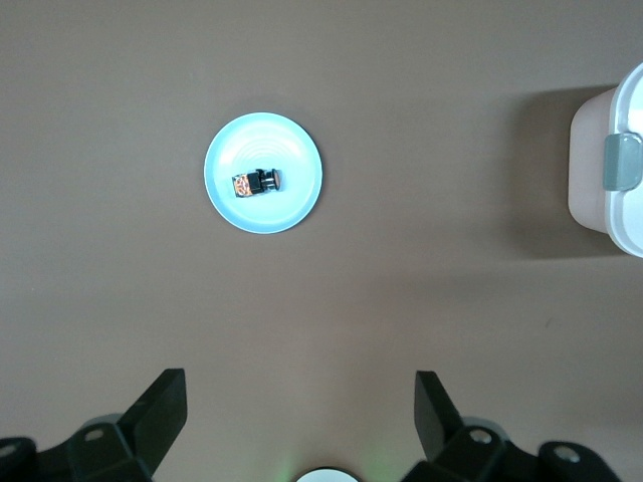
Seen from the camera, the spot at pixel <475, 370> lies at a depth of 65.8 centimeters.
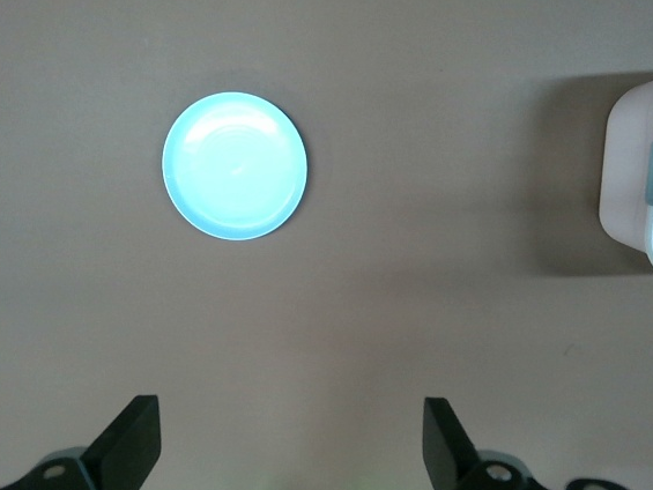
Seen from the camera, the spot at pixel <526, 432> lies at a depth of 65.9 centimeters.
